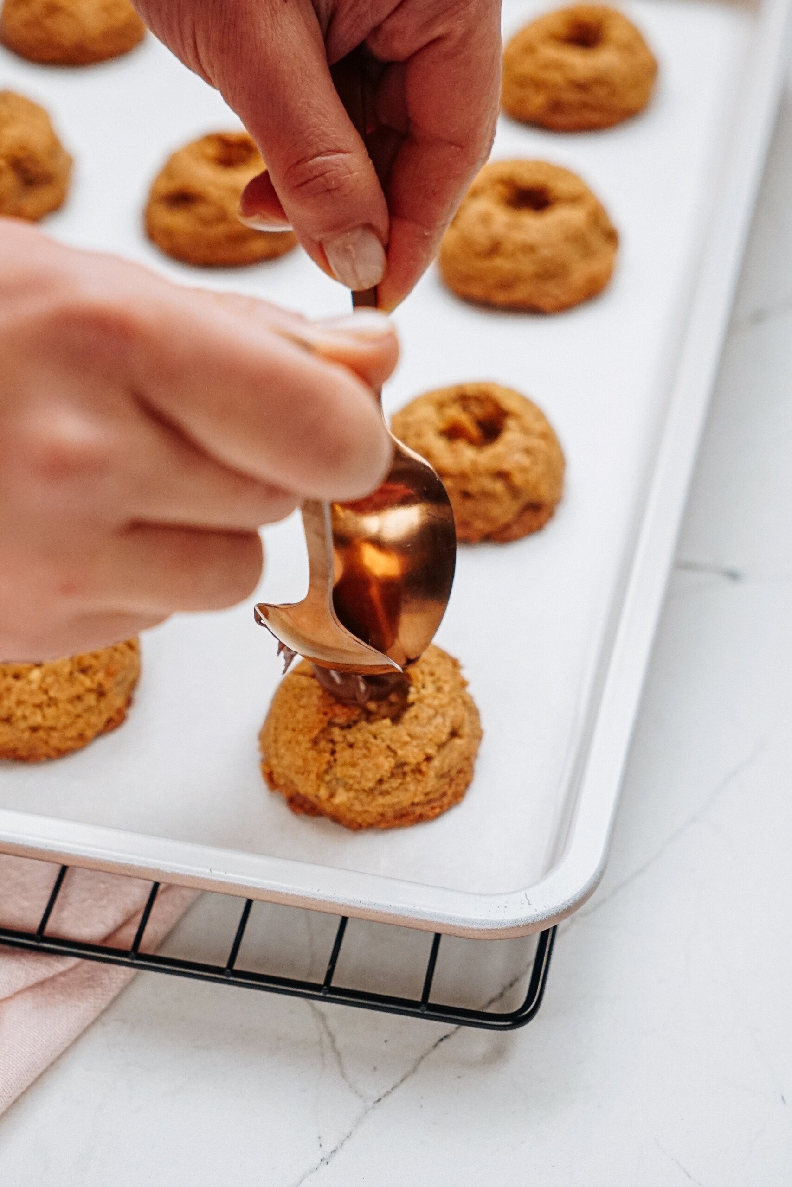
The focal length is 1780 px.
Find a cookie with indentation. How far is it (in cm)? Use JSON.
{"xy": [373, 745], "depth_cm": 39.1}
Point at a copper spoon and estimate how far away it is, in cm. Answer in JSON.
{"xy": [370, 549], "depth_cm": 36.1}
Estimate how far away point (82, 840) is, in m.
0.372
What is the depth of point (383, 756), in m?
0.389
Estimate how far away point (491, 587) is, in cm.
44.4
